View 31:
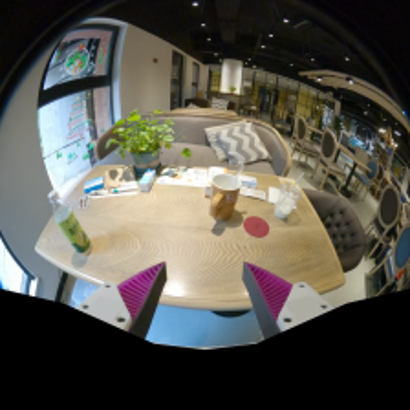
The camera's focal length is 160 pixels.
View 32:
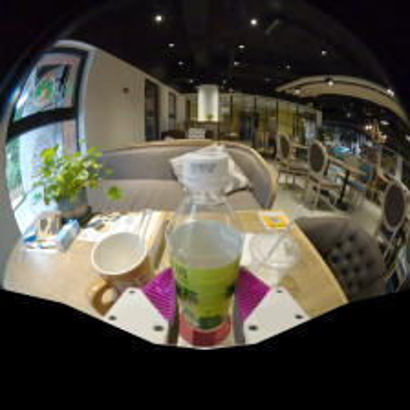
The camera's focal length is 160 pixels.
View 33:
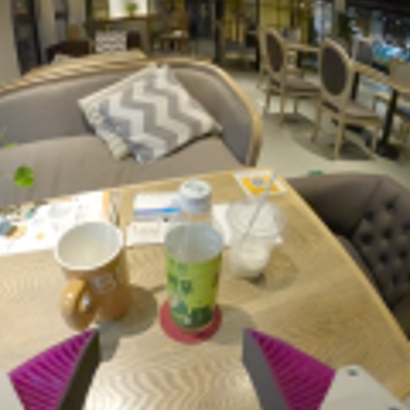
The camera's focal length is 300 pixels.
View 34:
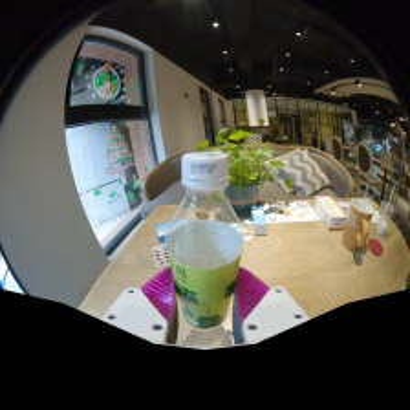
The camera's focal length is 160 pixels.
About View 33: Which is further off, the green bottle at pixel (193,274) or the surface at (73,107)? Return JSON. {"answer": "surface at (73,107)"}
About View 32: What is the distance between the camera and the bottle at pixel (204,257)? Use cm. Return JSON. {"answer_cm": 8.9}
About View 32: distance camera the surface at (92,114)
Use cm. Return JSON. {"answer_cm": 131.2}
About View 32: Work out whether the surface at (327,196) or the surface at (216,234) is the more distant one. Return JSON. {"answer": "surface at (327,196)"}
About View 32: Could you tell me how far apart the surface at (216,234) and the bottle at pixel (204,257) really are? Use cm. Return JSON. {"answer_cm": 1.5}
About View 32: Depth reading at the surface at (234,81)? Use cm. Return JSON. {"answer_cm": 433.1}
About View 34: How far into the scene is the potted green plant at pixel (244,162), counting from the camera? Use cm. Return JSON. {"answer_cm": 48.6}
